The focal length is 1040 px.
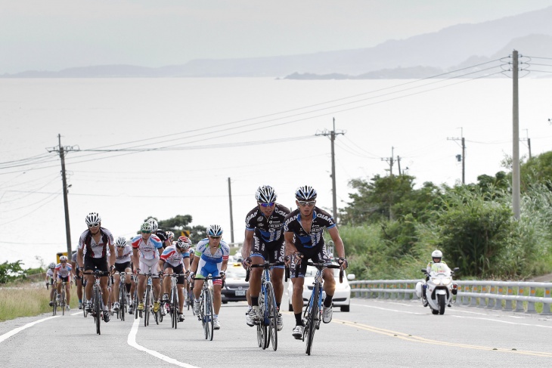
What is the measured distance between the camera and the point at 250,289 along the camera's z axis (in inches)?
555

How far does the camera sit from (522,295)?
30297 millimetres

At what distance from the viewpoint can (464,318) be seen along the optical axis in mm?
25078

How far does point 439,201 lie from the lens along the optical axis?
6078 centimetres

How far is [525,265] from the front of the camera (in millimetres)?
41531

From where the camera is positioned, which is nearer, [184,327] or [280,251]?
[280,251]

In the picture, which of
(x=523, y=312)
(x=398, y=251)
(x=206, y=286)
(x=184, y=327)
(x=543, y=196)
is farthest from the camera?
(x=398, y=251)

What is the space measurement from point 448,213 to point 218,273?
27.0m

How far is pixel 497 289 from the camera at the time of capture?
100.0 ft

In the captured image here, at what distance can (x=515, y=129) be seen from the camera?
4388cm

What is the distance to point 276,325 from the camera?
44.5 feet

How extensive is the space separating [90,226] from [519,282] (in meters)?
14.1

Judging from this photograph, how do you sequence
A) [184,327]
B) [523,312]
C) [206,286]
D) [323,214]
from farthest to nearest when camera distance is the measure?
[523,312] > [184,327] > [206,286] > [323,214]

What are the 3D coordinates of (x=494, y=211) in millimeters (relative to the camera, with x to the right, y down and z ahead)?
(8918, 1144, 42531)

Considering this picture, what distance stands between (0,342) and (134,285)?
27.3 ft

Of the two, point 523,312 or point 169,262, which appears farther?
point 523,312

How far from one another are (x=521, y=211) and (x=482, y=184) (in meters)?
15.4

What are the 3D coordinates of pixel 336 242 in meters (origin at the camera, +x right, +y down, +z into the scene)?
(0.75, 0.73, 12.87)

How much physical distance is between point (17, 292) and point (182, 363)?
93.3 ft

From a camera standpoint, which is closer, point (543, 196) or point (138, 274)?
point (138, 274)

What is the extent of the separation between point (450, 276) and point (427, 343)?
12.6m

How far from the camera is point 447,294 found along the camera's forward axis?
2825 cm

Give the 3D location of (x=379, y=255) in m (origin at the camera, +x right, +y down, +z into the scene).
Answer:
(6.27, 4.32, 63.19)
